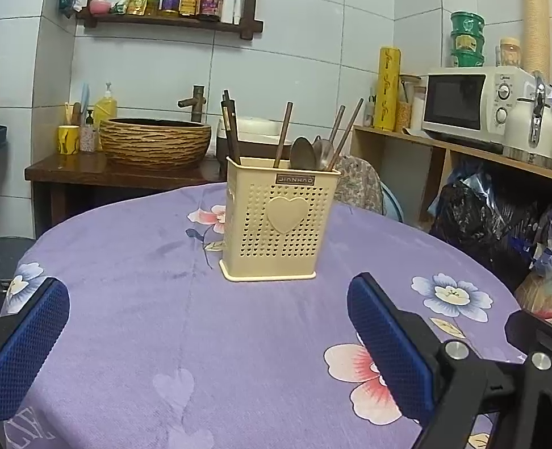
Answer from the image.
Judging by eye, the surface at (438, 173) is 128.8 cm from the camera.
The white microwave seen at (472, 103) appears at a camera distance of 98.9 cm.
The camera is separated from the round table seen at (208, 366) by 29.7 cm.
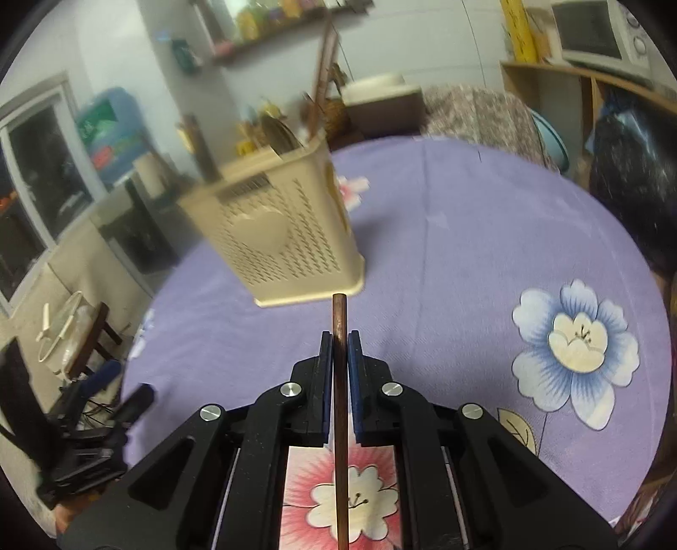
Judging by eye, the holder seen at (288, 229) is 21.8 cm from the camera.
The surface at (254, 317) appears at a camera distance of 29.4 cm.
The camera is separated from the surface at (353, 174) by 50.0 cm.
